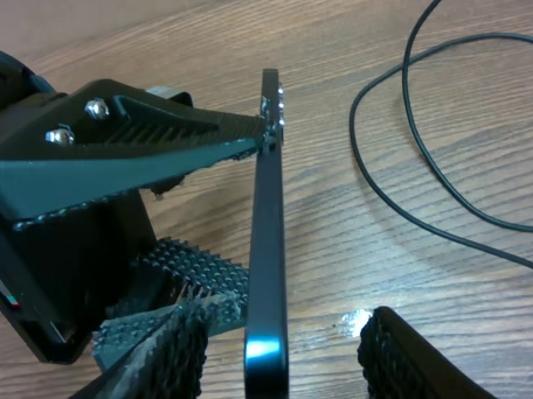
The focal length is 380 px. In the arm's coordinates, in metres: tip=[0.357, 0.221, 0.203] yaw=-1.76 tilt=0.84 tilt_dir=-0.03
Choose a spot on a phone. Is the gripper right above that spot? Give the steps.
Phone: pixel (263, 247)
Spot straight below the gripper: (292, 326)
Offset right in the image ≈ -0.003 m
Offset up in the image ≈ 0.017 m
Image right, in the arm's axes = (cos(yaw), sin(yaw)) = (cos(-1.76), sin(-1.76)) = (-0.188, -0.982)
Image up, in the arm's axes = (-sin(yaw), cos(yaw)) = (0.982, -0.188)
Move = offset right × image right + offset up × image up = -0.003 × (-0.188, -0.982) + 0.017 × (0.982, -0.188) = (0.017, 0.000) m
Goal = tip + move = (0.357, 0.221) + (0.017, 0.000) = (0.374, 0.221) m
Length of the move = √(0.017² + 0.000²) = 0.017 m
Lined up (within 0.02 m)? 0.017 < 0.02, so yes
